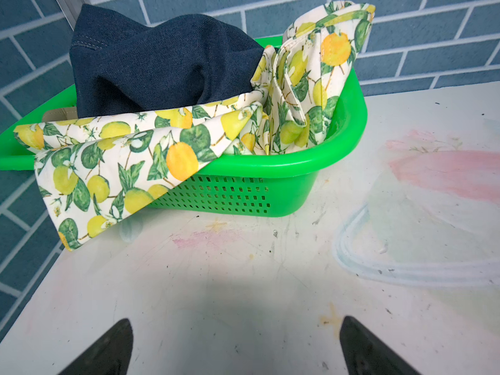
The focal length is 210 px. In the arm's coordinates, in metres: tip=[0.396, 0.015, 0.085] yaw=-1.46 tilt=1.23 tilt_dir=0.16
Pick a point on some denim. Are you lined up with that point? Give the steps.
Denim: at (187, 61)
Spot straight below the gripper: (252, 351)
Gap right in the picture ≈ -0.044 m
Gap up in the picture ≈ 0.204 m
Picture right, in the arm's axes = (cos(yaw), sin(yaw)) = (cos(-1.46), sin(-1.46)) = (0.111, -0.994)
Picture up, in the arm's axes = (-sin(yaw), cos(yaw)) = (0.994, 0.111)
Move = gap right × picture right + gap up × picture up = -0.044 × (0.111, -0.994) + 0.204 × (0.994, 0.111) = (0.198, 0.066) m
Target = tip + move = (0.396, 0.015) + (0.198, 0.066) = (0.594, 0.081) m
Distance to move = √(0.198² + 0.066²) = 0.209 m
Lined up (within 0.02 m)? 0.209 ≥ 0.02, so no
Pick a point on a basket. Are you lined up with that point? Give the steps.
Basket: at (256, 185)
Spot straight below the gripper: (252, 351)
Gap right in the picture ≈ 0.013 m
Gap up in the picture ≈ 0.100 m
Picture right, in the arm's axes = (cos(yaw), sin(yaw)) = (cos(-1.46), sin(-1.46)) = (0.111, -0.994)
Picture up, in the arm's axes = (-sin(yaw), cos(yaw)) = (0.994, 0.111)
Move = gap right × picture right + gap up × picture up = 0.013 × (0.111, -0.994) + 0.100 × (0.994, 0.111) = (0.101, -0.002) m
Target = tip + move = (0.396, 0.015) + (0.101, -0.002) = (0.497, 0.013) m
Distance to move = √(0.101² + (-0.002)²) = 0.101 m
Lined up (within 0.02 m)? 0.101 ≥ 0.02, so no
